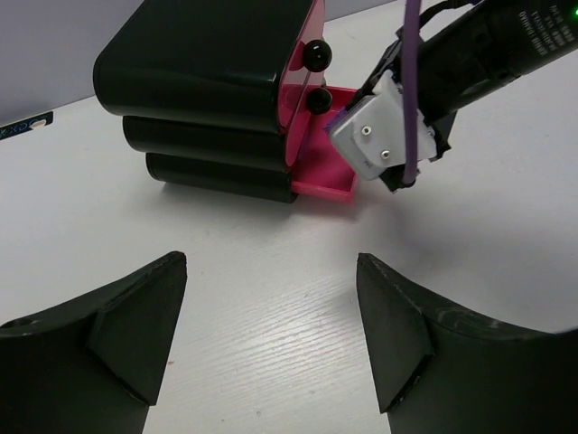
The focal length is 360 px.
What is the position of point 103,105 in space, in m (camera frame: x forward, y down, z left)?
(0.363, -0.119, 0.185)

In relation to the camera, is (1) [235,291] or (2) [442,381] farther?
(1) [235,291]

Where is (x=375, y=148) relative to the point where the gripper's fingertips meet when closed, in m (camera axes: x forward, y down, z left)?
(0.076, -0.062, -0.064)

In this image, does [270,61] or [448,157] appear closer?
[270,61]

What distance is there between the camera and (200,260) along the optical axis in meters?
0.427

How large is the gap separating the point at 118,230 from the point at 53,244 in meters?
0.092

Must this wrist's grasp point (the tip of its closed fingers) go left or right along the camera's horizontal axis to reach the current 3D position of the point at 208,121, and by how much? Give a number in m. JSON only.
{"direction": "left", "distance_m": 0.066}

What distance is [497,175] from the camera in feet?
1.425

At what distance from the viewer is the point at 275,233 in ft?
1.420

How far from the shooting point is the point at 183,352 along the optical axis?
373mm

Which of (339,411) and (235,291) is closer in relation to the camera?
(339,411)

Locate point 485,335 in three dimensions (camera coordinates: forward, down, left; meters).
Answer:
(0.062, 0.020, -0.036)

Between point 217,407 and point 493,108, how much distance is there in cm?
51.4

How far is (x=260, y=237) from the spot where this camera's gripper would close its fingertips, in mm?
285

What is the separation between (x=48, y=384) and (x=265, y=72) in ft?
0.965

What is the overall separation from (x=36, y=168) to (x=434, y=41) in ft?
1.918

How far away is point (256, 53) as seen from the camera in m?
0.322

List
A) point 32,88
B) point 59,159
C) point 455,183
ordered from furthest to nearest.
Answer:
point 32,88
point 59,159
point 455,183

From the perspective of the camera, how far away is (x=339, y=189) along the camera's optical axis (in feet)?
1.431

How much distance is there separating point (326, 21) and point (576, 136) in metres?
0.443

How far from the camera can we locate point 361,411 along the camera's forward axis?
0.324m

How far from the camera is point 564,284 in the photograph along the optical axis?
1.174 ft

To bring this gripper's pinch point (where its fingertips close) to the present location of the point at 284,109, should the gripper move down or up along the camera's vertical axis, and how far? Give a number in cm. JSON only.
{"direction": "up", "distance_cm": 12.0}

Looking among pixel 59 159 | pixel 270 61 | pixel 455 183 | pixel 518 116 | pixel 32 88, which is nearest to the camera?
pixel 270 61

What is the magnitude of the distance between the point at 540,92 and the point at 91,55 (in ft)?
2.273

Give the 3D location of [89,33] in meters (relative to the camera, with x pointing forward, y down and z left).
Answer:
(0.556, -0.295, 0.305)

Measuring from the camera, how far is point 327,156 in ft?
1.526
